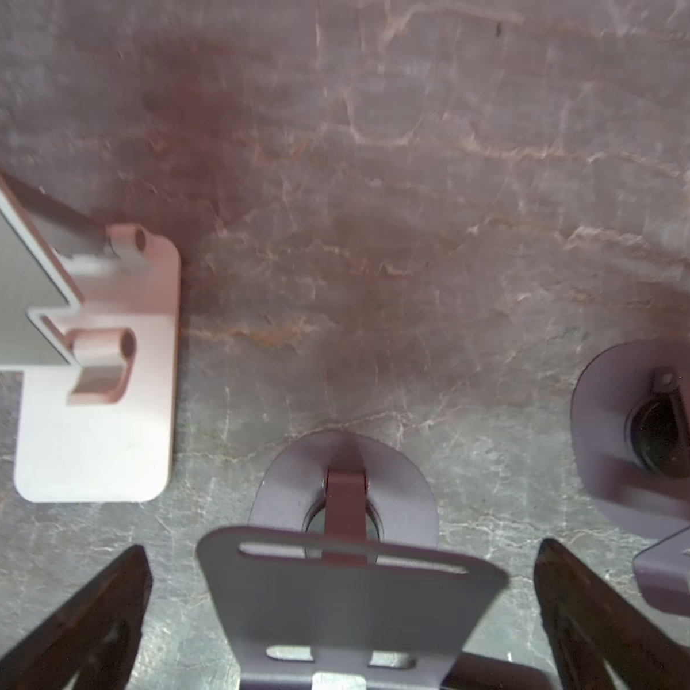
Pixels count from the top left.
Prompt: Give me the range from the camera to the purple stand at (349, 603). Don't use digits.
Response: Eight centimetres

